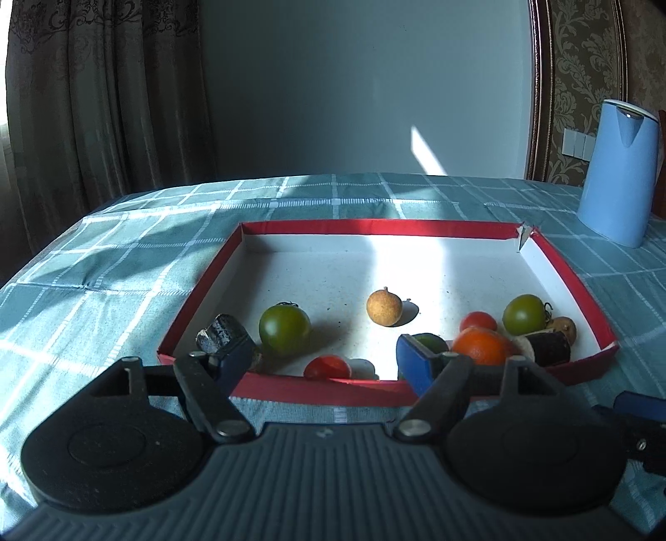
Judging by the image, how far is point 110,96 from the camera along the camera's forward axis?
654mm

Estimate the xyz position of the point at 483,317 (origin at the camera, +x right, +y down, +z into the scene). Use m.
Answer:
(0.110, 0.037, 0.193)

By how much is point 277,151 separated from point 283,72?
0.308 m

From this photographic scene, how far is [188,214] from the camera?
0.430m

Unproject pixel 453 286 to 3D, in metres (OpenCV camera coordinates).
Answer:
(0.115, 0.020, 0.260)

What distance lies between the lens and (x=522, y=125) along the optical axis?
0.800m

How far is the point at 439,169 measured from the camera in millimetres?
993

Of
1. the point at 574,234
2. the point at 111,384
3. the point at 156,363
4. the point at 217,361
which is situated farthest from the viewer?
the point at 574,234

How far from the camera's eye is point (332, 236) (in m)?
0.312

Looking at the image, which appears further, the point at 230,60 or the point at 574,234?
the point at 230,60

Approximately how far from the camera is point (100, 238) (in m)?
0.388

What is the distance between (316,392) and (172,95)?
1.167 metres

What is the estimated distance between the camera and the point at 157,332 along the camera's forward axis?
223 millimetres

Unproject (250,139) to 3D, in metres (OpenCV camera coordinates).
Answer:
(-0.291, -0.490, 1.124)

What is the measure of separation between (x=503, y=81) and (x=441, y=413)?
43.26 inches

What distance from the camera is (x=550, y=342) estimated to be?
0.152 m

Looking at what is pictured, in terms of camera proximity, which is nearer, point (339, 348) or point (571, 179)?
point (339, 348)

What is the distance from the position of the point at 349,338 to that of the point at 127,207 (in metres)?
0.518

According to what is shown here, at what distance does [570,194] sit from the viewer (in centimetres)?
51.8

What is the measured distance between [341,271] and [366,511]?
0.248 m

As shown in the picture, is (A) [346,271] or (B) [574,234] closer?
(A) [346,271]

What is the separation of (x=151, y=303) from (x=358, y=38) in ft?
3.366

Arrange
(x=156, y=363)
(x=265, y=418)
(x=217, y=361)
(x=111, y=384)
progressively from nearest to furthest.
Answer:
(x=111, y=384)
(x=217, y=361)
(x=265, y=418)
(x=156, y=363)
